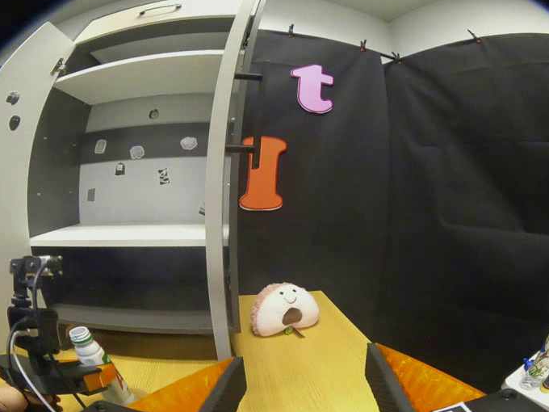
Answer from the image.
Q1. Would a rightward swipe starting at the round plush toy at pixel (286,309), as seen by the camera, head toward the bottle at pixel (92,357)?
A1. no

Q2. For which would a laser rangefinder at the camera measure a shorter light flight time: the round plush toy at pixel (286,309) or the bottle at pixel (92,357)?
A2. the bottle

Q3. To pass between the bottle at pixel (92,357) and the round plush toy at pixel (286,309) without going around either, which side of the bottle at pixel (92,357) should the fingers skim past, right or left?
A3. right

Q4. Which of the bottle at pixel (92,357) or the round plush toy at pixel (286,309) could the wrist camera touch with a longer straight move?
A4. the round plush toy

